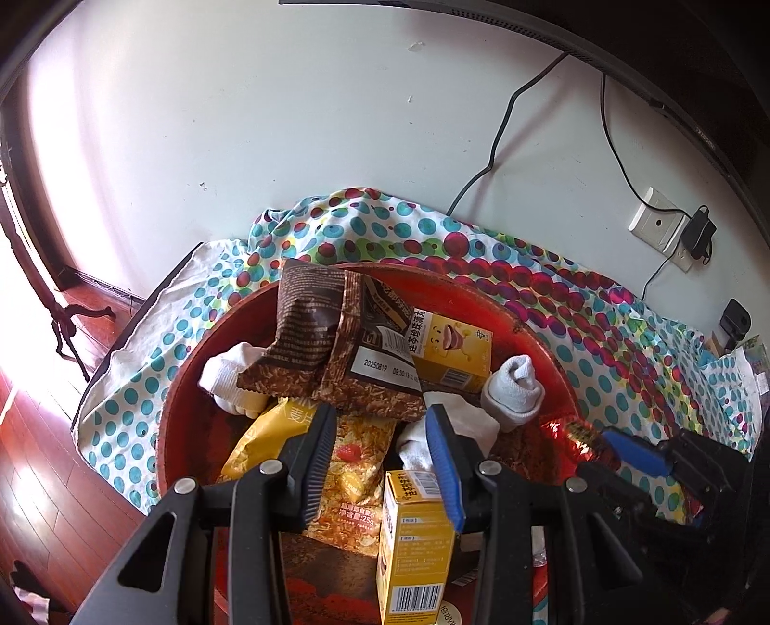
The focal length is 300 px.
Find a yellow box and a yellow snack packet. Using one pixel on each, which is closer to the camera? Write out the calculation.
Yellow box: at (450, 352), depth ≈ 23.6 cm
Yellow snack packet: at (287, 419), depth ≈ 16.5 cm
Depths: 16.5 < 23.6
Answer: yellow snack packet
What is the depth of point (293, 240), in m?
0.366
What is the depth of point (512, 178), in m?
0.335
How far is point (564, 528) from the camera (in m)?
0.053
